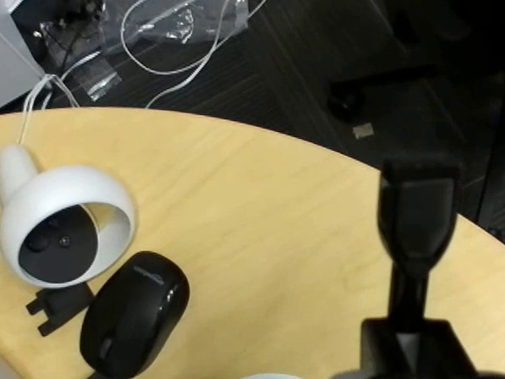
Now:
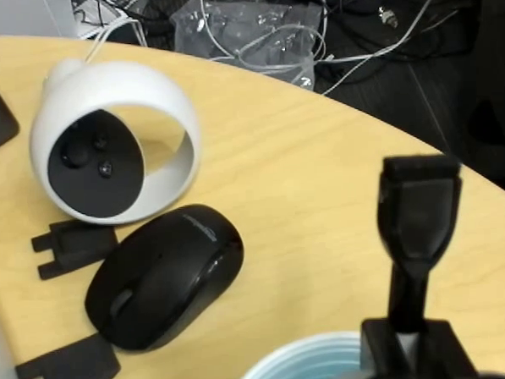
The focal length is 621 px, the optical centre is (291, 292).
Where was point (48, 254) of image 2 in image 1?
[42, 314]
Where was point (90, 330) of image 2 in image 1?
[91, 369]
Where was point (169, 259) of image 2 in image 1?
[132, 307]
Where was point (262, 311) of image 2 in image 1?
[215, 322]
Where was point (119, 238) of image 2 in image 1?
[93, 291]
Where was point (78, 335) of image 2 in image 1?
[83, 374]
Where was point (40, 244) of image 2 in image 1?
[33, 308]
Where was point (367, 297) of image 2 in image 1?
[293, 292]
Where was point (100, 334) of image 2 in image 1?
[98, 372]
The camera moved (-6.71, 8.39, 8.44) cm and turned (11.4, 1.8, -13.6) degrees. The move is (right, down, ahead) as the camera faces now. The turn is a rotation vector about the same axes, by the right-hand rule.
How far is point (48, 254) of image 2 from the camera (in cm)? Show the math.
Match in image 1: (42, 314)
Lens distortion: small
Corrected for the turn = (42, 314) rotated by (-11.4, -1.8, 13.6) degrees = (2, 376)
Disparity in y = 376 − 254 = 122 px
Pixels from centre = 376 − 292 = 84 px
Depth = (focal length × move down − pixels from centre × move ahead) / disparity = (621 × 8.39 − 84 × 8.44) / 122 = (5210.19 − 708.96) / 122 = 4501.23 / 122 = 36.9 cm
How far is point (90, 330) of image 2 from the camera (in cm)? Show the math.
Match in image 1: (91, 369)
Lens distortion: small
Corrected for the turn = (91, 369) rotated by (-11.4, -1.8, 13.6) degrees = (33, 444)
Disparity in y = 444 − 330 = 114 px
Pixels from centre = 444 − 292 = 152 px
Depth = (focal length × move down − pixels from centre × move ahead) / disparity = (621 × 8.39 − 152 × 8.44) / 114 = (5210.19 − 1282.88) / 114 = 3927.31 / 114 = 34.5 cm
